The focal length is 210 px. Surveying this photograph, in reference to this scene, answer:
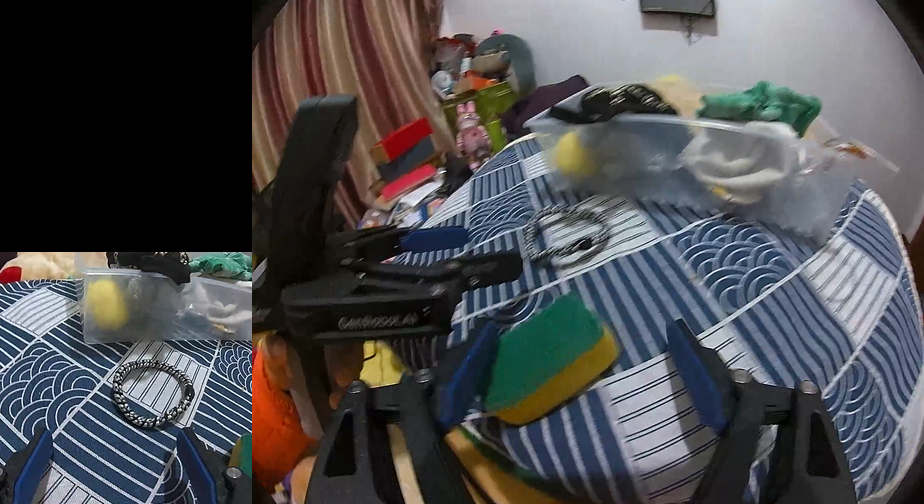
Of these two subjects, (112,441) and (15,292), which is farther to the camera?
(15,292)

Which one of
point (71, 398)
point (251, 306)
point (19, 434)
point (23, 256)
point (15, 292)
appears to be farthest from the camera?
point (23, 256)

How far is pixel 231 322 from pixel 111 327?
0.136 m

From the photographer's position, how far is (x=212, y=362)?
0.660 ft

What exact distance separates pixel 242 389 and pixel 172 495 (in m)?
0.127

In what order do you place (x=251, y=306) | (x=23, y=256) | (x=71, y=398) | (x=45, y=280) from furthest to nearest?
(x=23, y=256)
(x=45, y=280)
(x=251, y=306)
(x=71, y=398)

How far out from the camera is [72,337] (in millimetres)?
187

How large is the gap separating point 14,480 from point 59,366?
0.363ft

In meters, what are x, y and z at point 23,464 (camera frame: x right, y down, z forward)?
(-0.044, 0.038, 0.077)

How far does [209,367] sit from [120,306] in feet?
0.342

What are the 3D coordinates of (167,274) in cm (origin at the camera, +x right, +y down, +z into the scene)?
(3.2, -7.7, 14.0)

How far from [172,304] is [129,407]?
94mm

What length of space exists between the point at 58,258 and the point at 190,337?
55.7 centimetres

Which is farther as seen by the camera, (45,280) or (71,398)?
(45,280)

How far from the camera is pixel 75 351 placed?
177 millimetres

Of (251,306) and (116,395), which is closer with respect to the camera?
(116,395)

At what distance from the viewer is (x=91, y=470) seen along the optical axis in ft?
0.393

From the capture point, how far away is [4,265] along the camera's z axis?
0.487 m

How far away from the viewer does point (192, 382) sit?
177 mm

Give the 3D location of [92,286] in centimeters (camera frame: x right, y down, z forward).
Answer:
(-2.4, -6.7, 14.1)

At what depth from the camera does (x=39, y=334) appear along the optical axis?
0.183 m

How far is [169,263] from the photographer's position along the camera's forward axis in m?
0.139

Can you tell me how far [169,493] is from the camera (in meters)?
0.116
